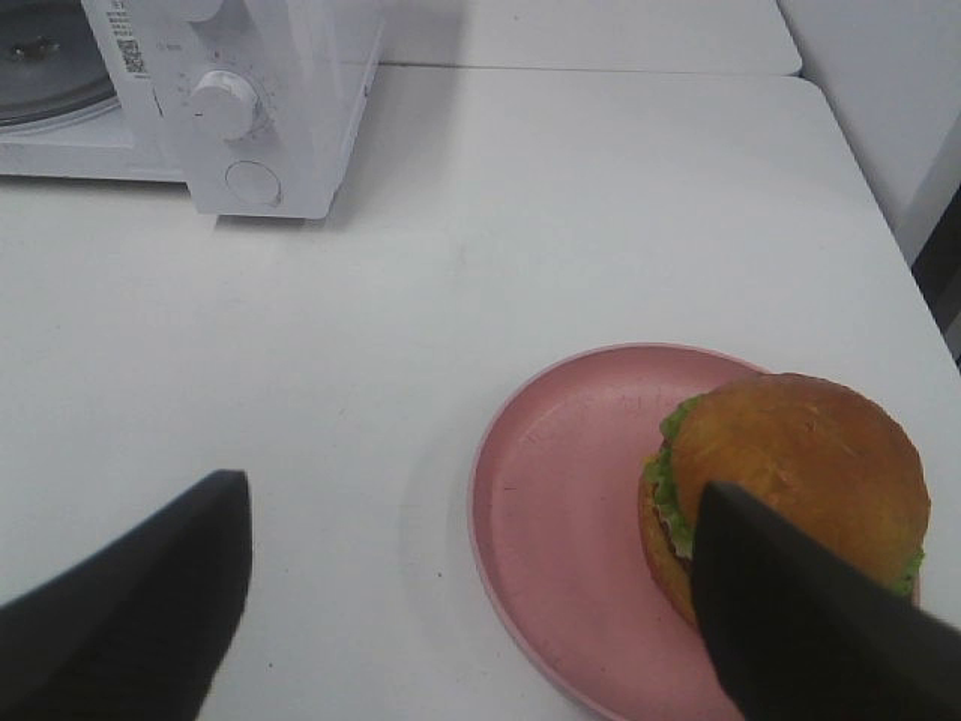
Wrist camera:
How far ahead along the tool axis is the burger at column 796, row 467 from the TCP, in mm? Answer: 150 millimetres.
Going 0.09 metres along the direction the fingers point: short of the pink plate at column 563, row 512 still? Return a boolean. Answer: True
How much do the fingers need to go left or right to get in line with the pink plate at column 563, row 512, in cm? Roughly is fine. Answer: 5 centimetres right.
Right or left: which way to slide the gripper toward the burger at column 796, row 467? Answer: Right.
